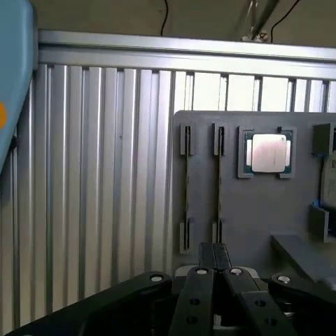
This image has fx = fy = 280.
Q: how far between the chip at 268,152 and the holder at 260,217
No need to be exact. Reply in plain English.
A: It's about 8 cm.
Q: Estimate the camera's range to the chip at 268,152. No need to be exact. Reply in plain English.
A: Estimated at 30 cm.
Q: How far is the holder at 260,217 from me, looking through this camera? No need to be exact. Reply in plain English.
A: Depth: 32 cm.
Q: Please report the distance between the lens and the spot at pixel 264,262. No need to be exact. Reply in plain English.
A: Its depth is about 32 cm.
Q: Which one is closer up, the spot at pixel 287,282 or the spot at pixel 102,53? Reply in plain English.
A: The nearer one is the spot at pixel 287,282.
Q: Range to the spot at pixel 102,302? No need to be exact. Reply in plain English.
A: The spot at pixel 102,302 sits about 9 cm away.
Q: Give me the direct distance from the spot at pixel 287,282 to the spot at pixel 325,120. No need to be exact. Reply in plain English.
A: Roughly 27 cm.
